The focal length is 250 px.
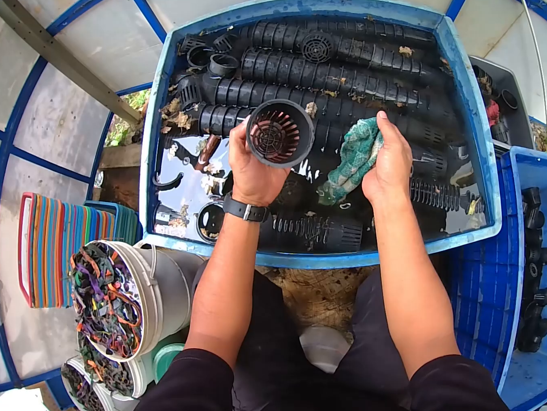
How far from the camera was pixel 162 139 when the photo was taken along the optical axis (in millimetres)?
547

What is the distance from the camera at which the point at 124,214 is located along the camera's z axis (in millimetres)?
872

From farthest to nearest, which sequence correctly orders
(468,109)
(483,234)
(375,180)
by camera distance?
(468,109)
(483,234)
(375,180)

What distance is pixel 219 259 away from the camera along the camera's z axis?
0.34m

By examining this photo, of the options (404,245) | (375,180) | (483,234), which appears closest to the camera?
(404,245)

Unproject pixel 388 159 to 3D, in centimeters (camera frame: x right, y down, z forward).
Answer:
(14.8, -6.0, 29.3)

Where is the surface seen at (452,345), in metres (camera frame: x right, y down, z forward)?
(0.238, 0.199, 0.235)

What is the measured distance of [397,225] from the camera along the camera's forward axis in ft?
0.97

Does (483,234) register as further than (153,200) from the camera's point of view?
No

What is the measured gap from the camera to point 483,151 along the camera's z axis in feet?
1.27

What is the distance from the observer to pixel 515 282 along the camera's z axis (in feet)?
1.08

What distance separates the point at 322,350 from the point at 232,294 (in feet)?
1.42

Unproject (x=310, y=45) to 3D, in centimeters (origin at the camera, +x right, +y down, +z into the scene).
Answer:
(6.5, -33.9, 44.2)

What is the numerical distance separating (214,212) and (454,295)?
76.8 cm

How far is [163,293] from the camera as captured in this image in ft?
1.83

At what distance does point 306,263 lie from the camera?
1.414ft

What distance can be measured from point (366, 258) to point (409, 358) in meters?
0.20

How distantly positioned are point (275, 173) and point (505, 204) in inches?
21.43

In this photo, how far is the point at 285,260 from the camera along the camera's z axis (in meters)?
0.44

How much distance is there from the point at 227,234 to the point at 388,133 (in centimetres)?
26.3

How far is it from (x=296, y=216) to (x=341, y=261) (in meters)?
0.12

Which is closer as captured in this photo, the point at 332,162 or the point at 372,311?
the point at 372,311
